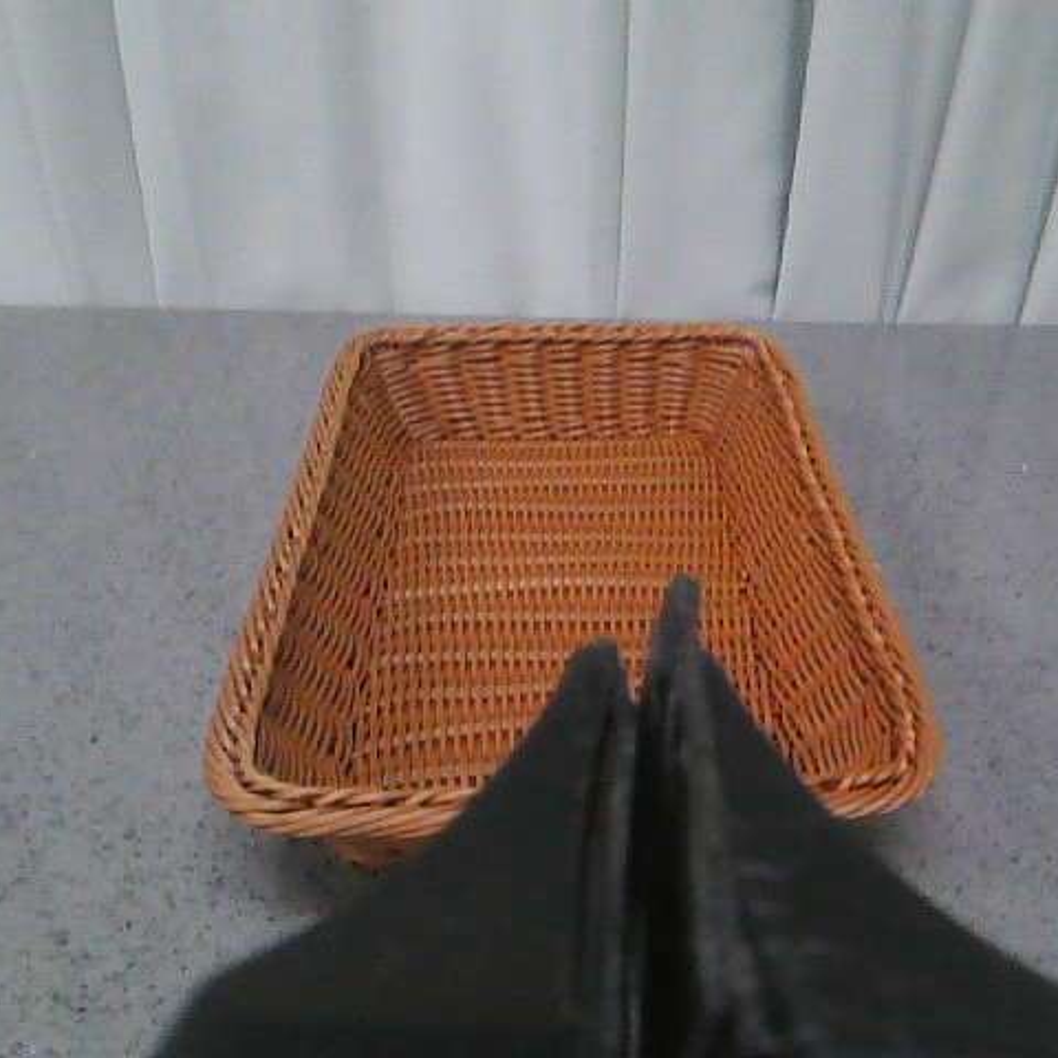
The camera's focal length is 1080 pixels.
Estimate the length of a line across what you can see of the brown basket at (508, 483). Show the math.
Real size ≈ 24.7 cm
Edges: (251, 611), (862, 546)
Apparent size = √((862 - 251)² + (611 - 546)²) = 614 px
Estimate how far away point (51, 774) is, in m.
0.42
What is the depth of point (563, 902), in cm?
6.3
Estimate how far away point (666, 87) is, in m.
0.69
